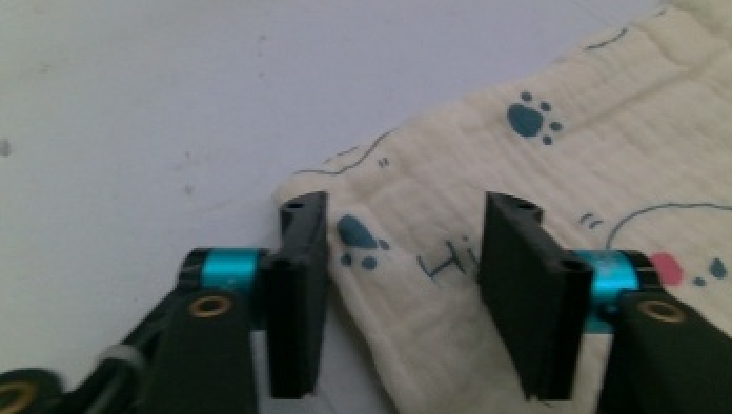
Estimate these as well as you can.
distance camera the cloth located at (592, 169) 12.7 centimetres
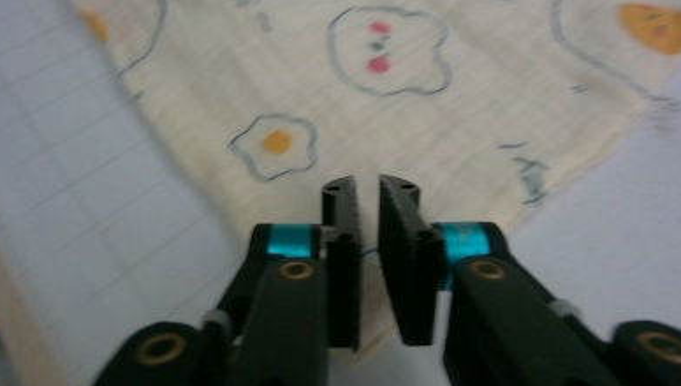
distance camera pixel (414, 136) 14.2 centimetres
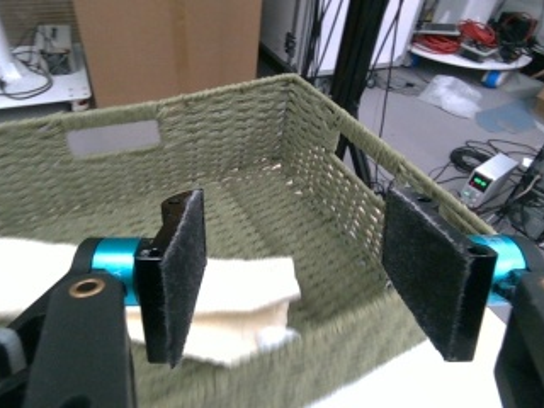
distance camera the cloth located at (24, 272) 27.3 centimetres
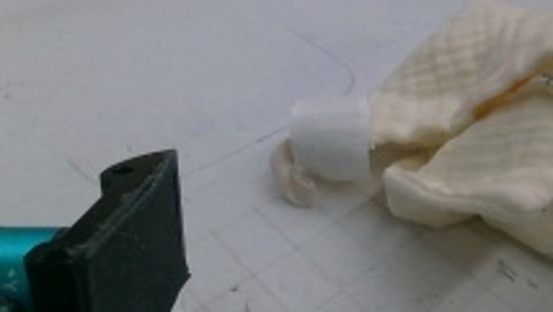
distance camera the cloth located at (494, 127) 18.0 centimetres
